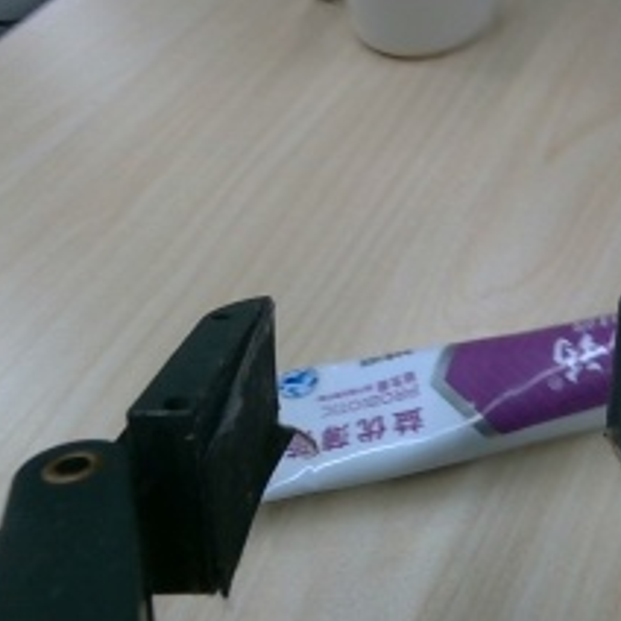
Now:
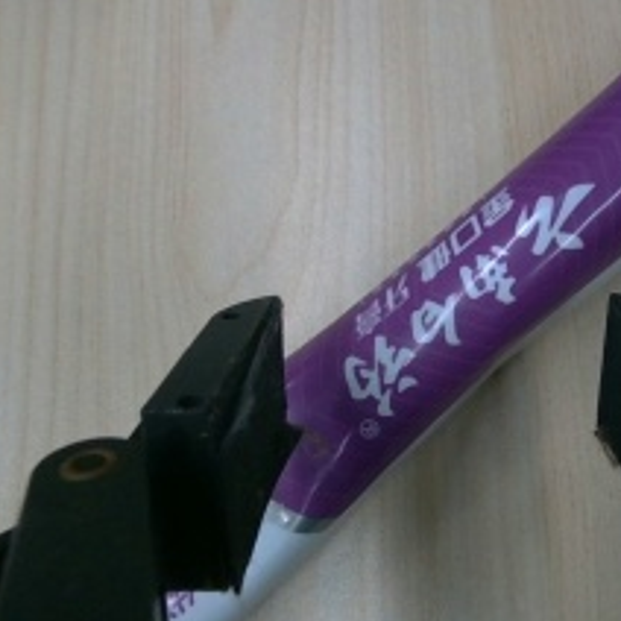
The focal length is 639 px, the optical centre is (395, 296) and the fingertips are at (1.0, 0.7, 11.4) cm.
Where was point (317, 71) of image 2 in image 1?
[599, 209]
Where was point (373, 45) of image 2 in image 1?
out of view
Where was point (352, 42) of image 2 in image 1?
out of view
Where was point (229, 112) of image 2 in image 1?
[526, 209]
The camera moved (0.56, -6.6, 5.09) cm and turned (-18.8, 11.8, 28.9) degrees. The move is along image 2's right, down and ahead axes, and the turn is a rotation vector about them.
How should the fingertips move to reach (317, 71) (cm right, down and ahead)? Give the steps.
In image 1: (599, 209)
Lens distortion: small
Without the rotation = (599, 209) rotated by (18.8, -11.8, -28.9) degrees = (354, -74)
Disparity in y = -74 - 71 = -145 px
Pixels from centre = -74 - 296 = -370 px
Depth = (focal length * move down - pixels from centre * move ahead) / disparity = (639 * (-6.6) - (-370) * 5.09) / (-145) = (-4217.4 - (-1883.3)) / (-145) = -2334.1 / (-145) = 16.1 cm
Right of the camera = (x - centre x) * depth / focal length = (317 - 395) * 16.1 / 639 = -2.0 cm
Down from the camera = (y - centre y) * depth / focal length = (71 - 296) * 16.1 / 639 = -5.7 cm
From the fingertips = (right, down, depth) - fingertips = (-2.0, -5.7, 16.1) - (1.0, 0.7, 11.4) = (-3.0, -6.4, 4.7) cm
Between the fingers? no
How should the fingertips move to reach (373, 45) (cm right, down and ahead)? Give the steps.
In image 1: out of view, so can't triangulate
Estimated depth ~ 15.5 cm
Right of the camera = (x - centre x) * depth / focal length = (373 - 395) * 15.5 / 639 = -0.5 cm
Down from the camera = (y - centre y) * depth / focal length = (45 - 296) * 15.5 / 639 = -6.1 cm
From the fingertips = (right, down, depth) - fingertips = (-0.5, -6.1, 15.5) - (1.0, 0.7, 11.4) = (-1.5, -6.8, 4.1) cm
Between the fingers? no
